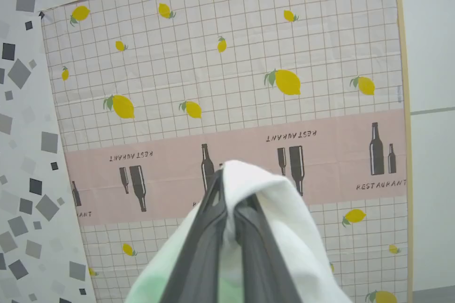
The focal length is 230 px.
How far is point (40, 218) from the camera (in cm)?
90.7
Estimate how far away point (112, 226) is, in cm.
89.0
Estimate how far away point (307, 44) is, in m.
0.74
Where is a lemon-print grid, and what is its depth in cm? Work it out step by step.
Position in the image: (337, 45)
Endpoints: (51, 79), (398, 34)
Size in pixels = sqrt((398 - 51)^2 + (79 - 34)^2) = 350 px
Actual size: about 120.4 cm
Depth = focal length * actual size / size in pixels = 230 * 120.4 / 350 = 79.1 cm
